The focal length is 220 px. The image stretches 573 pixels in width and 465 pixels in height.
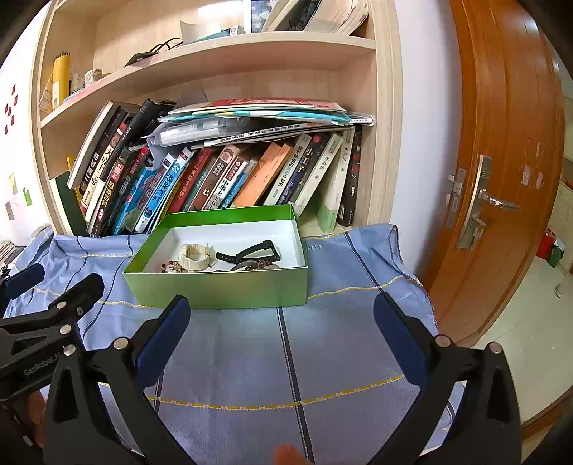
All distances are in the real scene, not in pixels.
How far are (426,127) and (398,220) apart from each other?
239 millimetres

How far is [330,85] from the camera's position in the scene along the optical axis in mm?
477

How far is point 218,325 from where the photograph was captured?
0.283 meters

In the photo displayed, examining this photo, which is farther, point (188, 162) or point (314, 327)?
point (188, 162)

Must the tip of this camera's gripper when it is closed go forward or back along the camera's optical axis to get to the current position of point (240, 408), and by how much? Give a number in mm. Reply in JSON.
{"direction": "forward", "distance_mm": 51}

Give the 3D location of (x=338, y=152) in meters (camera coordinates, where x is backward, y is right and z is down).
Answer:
(-0.404, 0.109, -0.158)

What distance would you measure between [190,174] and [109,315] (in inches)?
12.33

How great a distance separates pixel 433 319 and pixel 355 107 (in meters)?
0.425

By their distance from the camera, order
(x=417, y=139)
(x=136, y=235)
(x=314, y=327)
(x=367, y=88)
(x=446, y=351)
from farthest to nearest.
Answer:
(x=136, y=235)
(x=417, y=139)
(x=367, y=88)
(x=314, y=327)
(x=446, y=351)

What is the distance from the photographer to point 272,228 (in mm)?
469

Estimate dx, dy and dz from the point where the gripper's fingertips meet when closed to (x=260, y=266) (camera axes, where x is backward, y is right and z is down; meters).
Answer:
(-0.256, -0.041, 0.022)

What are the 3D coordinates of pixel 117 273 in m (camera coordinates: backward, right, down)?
(-0.363, -0.349, 0.085)

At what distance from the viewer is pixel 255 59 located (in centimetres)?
34.2

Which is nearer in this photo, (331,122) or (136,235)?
(331,122)

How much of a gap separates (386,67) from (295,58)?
7.60 inches

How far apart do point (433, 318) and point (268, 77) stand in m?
0.624

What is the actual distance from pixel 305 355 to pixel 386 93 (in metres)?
0.408

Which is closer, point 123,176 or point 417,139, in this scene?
point 123,176

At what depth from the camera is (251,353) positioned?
245 millimetres

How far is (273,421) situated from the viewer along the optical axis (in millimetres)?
167

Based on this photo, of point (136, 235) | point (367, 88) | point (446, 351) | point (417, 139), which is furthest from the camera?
point (136, 235)

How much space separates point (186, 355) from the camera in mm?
236

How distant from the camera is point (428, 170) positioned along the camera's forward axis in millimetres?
419

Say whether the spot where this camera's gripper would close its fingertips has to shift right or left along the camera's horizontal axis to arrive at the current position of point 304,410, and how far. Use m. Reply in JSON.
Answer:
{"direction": "right", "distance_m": 0.021}

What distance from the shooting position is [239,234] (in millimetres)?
467

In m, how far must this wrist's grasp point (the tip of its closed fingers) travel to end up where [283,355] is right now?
0.162

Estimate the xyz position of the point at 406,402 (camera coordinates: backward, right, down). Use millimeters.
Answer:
(-161, 138, 190)
